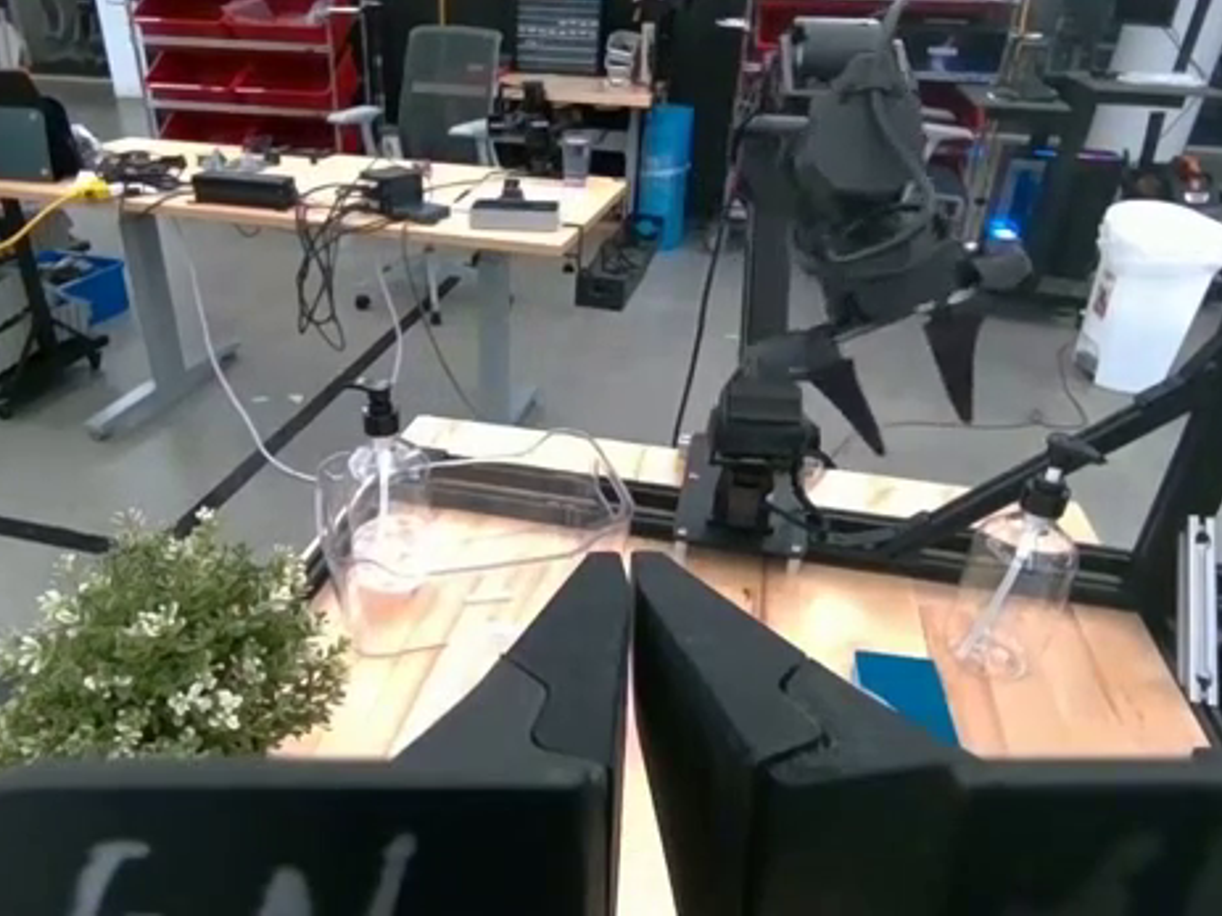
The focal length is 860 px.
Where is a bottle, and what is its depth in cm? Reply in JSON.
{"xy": [1025, 555], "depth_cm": 66.1}
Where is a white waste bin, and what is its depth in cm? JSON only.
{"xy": [1165, 246], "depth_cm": 286.6}
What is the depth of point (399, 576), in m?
0.740
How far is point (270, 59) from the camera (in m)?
4.691
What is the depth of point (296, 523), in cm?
233.0
